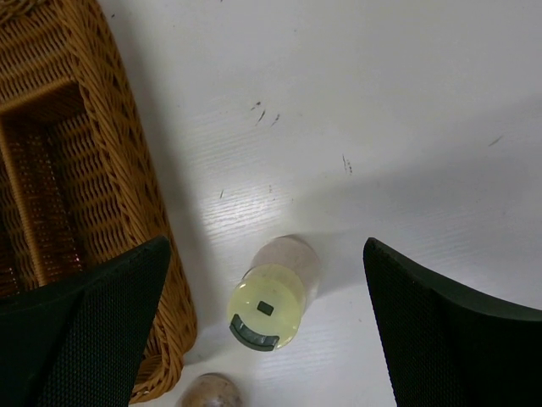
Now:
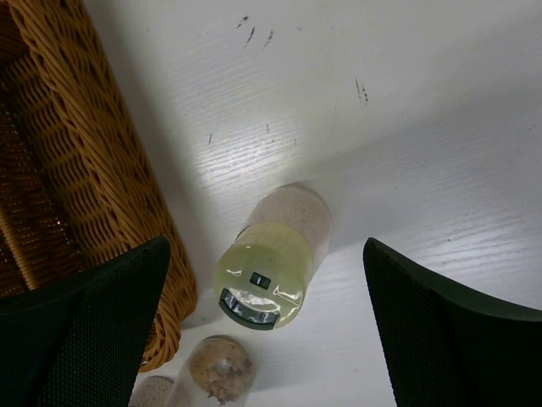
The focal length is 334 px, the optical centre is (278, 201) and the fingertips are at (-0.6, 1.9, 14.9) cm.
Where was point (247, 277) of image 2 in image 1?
[255, 305]
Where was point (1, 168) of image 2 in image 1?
[40, 208]
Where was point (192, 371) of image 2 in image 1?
out of view
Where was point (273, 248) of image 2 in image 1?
[277, 281]
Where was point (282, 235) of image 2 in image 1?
[283, 272]
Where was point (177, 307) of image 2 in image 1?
[181, 339]
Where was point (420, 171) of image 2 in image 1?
[393, 230]
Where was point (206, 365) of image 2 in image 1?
[198, 402]
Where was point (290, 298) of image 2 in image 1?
[288, 324]
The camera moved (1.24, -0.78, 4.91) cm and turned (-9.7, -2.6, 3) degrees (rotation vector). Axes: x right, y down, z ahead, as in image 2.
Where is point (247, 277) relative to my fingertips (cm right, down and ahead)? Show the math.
In image 1: (255, 305)
Lens distortion: small
Without the rotation = (255, 305) rotated by (9.7, 2.6, -3) degrees = (275, 246)
Shift in y = 246 − 277 = -31 px
Pixels from centre = 246 − 201 = 45 px
Depth = (focal length × move down − pixels from centre × move ahead) ÷ shift = (334 × (-0.78) − 45 × 4.91) ÷ (-31) = (-260.52 − 220.95) ÷ (-31) = -481.47 ÷ (-31) = 15.5 cm
Right of the camera = (x − centre x) × depth ÷ focal length = (247 − 278) × 15.5 ÷ 334 = -1.4 cm
Down from the camera = (y − centre y) × depth ÷ focal length = (277 − 201) × 15.5 ÷ 334 = 3.5 cm
Offset = (right, down, depth) − fingertips = (-1.4, 3.5, 15.5) − (-0.6, 1.9, 14.9) = (-0.8, 1.6, 0.6) cm
Between the fingers? maybe
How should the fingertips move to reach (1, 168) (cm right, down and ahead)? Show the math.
In image 1: (40, 208)
Lens distortion: small
Without the rotation = (40, 208) rotated by (9.7, 2.6, -3) degrees = (60, 164)
Shift in x = 60 − 1 = 59 px
Pixels from centre = 60 − 278 = -218 px
Depth = (focal length × move right − pixels from centre × move ahead) ÷ shift = (334 × 1.24 − (-218) × 4.91) ÷ 59 = (414.16 − (-1070.38)) ÷ 59 = 1484.54 ÷ 59 = 25.2 cm
Right of the camera ≈ -21.3 cm
Down from the camera ≈ -2.5 cm
Offset = (right, down, depth) − fingertips = (-21.3, -2.5, 25.2) − (-0.6, 1.9, 14.9) = (-20.7, -4.4, 10.3) cm
Between the fingers? no
